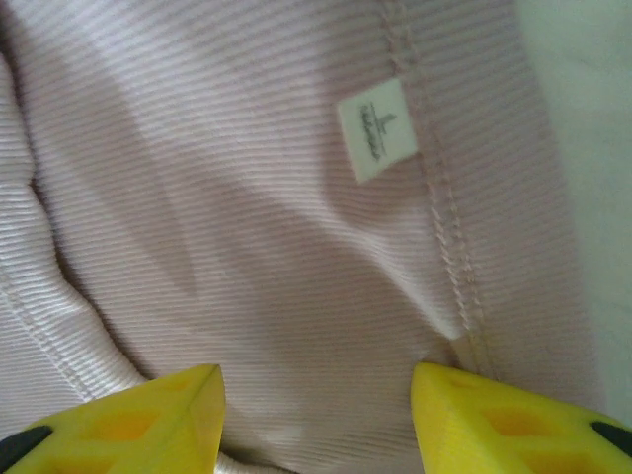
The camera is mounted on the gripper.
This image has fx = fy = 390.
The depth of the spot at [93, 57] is 81 mm.
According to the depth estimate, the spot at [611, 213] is 71 mm from the camera.
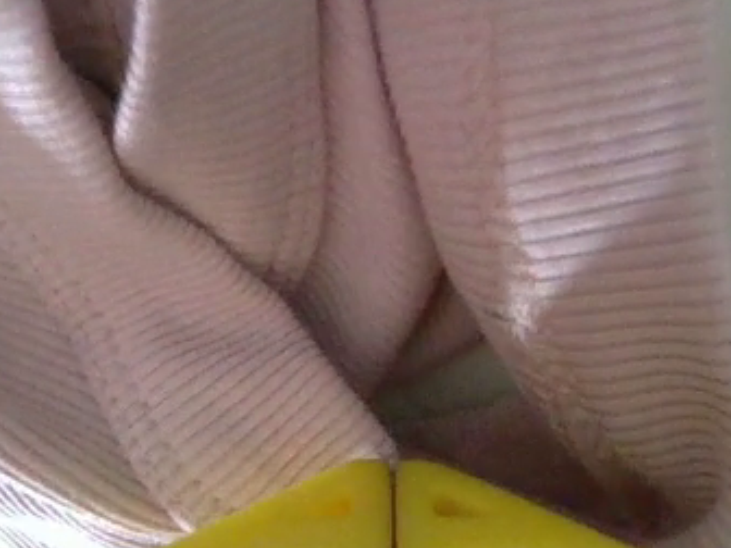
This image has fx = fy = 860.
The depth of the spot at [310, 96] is 98 mm.
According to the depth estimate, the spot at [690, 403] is 96 mm from the camera.
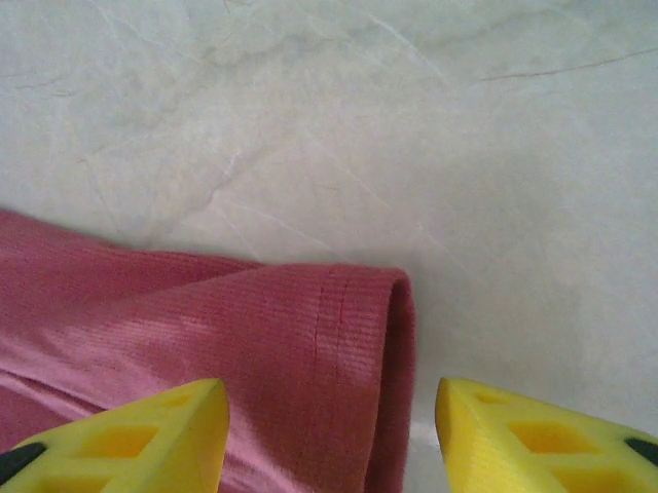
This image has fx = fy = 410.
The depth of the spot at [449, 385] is 83 mm.
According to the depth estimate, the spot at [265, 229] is 124 mm from the camera.
